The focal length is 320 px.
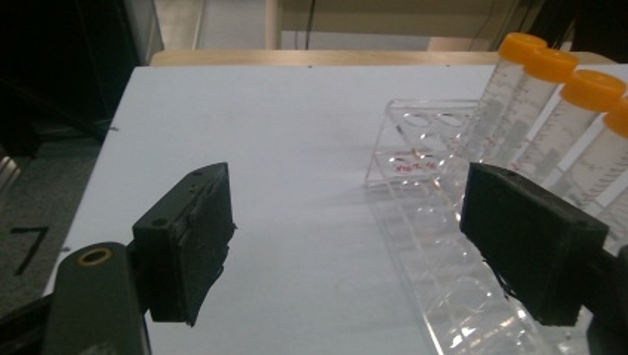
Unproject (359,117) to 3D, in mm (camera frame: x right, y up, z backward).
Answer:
(46, 61, -325)

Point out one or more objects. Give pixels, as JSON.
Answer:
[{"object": "clear rack", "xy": [413, 167]}]

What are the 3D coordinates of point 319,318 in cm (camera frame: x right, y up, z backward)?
(0.3, -7.5, -17.2)

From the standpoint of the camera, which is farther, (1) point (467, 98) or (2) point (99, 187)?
(1) point (467, 98)

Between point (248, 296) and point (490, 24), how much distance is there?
6.201 feet

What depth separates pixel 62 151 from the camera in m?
1.25

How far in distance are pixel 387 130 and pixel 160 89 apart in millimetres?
232

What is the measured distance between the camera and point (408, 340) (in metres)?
0.17

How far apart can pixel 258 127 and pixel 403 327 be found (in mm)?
202

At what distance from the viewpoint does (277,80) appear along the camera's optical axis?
1.203 feet

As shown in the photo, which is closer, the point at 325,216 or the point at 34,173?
the point at 325,216

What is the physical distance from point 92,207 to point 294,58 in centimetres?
34.3

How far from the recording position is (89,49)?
1047 mm

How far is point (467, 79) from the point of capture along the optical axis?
0.42m

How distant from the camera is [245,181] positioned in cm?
24.3

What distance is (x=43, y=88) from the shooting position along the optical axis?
1.11 metres

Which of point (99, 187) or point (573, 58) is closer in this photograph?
point (573, 58)

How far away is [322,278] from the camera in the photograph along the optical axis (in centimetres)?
18.9
